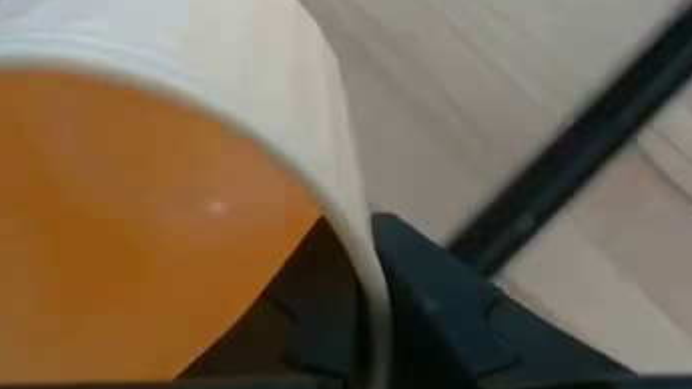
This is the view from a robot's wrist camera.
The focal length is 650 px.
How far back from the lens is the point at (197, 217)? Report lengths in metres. 0.148 m
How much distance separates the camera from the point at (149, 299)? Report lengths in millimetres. 140 mm
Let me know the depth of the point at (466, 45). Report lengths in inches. 9.5 in
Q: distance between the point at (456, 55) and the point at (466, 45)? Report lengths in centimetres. 0.5 cm
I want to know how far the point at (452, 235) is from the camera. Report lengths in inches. 8.9 in
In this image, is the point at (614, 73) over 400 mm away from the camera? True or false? false
